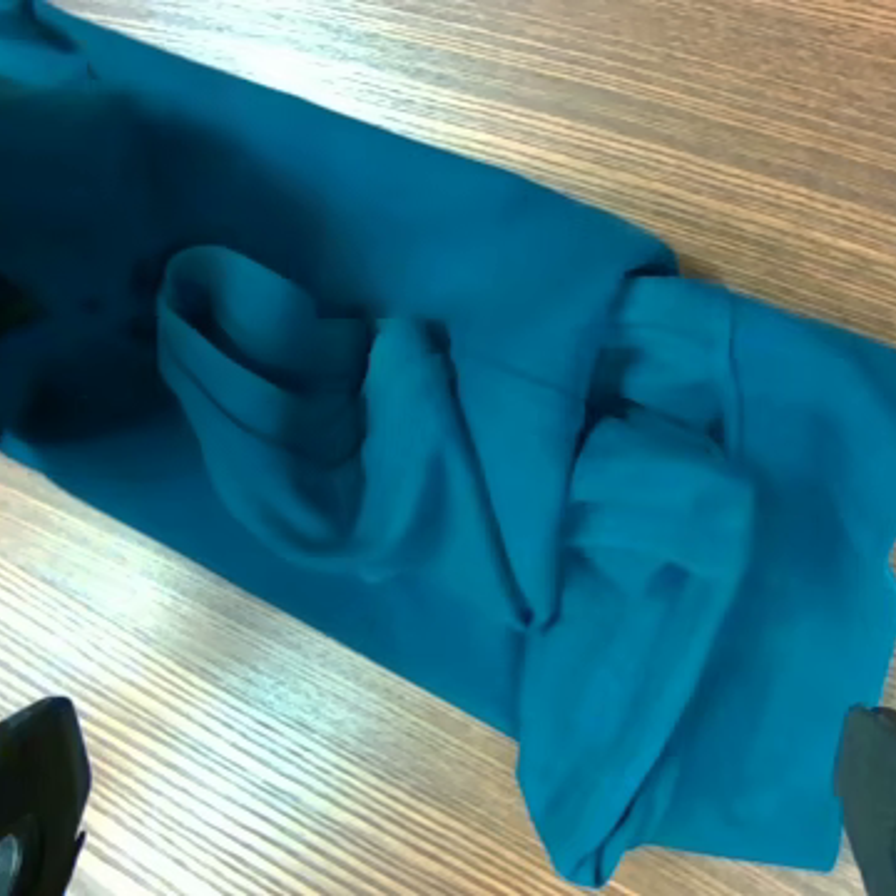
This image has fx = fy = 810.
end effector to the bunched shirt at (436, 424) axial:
18 cm.
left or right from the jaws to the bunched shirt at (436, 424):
Left.
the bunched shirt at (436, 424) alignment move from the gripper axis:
1 cm to the left, then 3 cm down.
